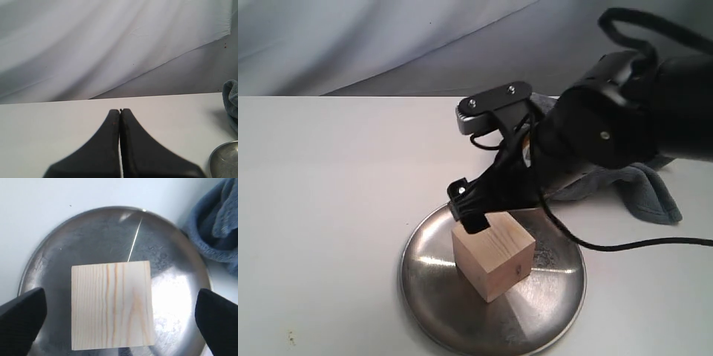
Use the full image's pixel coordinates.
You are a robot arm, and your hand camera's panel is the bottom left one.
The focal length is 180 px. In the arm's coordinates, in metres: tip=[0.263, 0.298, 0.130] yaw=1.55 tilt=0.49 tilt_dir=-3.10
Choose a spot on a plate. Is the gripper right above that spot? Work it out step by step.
Plate: at (93, 234)
Where the gripper would land: (121, 296)
Error right in the picture ≈ -0.043 m
Error up in the picture ≈ 0.090 m
Picture right, in the arm's axes = (cos(yaw), sin(yaw)) = (cos(1.55), sin(1.55)) = (0.021, 1.000)
Picture up, in the arm's axes = (-sin(yaw), cos(yaw)) = (-1.000, 0.021)
Move = error right × picture right + error up × picture up = -0.043 × (0.021, 1.000) + 0.090 × (-1.000, 0.021) = (-0.091, -0.041) m
Target = tip + move = (0.263, 0.298) + (-0.091, -0.041) = (0.172, 0.257) m
Distance to move = √((-0.091)² + (-0.041)²) = 0.100 m
Lined up (within 0.02 m)? 0.100 ≥ 0.02, so no
